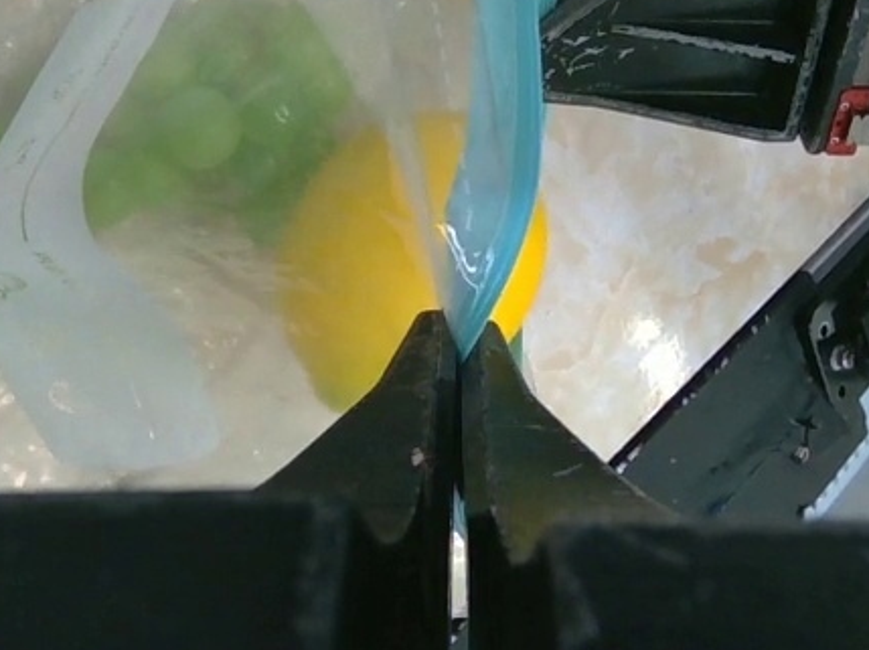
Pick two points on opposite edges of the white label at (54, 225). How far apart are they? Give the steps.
True span ≈ 11.0 cm
Endpoints: (41, 72), (75, 465)
Span in pixels = √((75 − 41)² + (465 − 72)²) = 394 px
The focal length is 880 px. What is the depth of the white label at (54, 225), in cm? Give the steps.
Distance from the camera = focal length × true span ÷ span in pixels = 880 × 11.0 ÷ 394 = 24.6 cm
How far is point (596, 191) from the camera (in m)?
0.353
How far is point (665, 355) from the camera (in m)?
0.388
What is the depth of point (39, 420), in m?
0.238
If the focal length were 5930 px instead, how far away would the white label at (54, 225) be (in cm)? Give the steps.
Distance from the camera = focal length × true span ÷ span in pixels = 5930 × 11.0 ÷ 394 = 165.6 cm
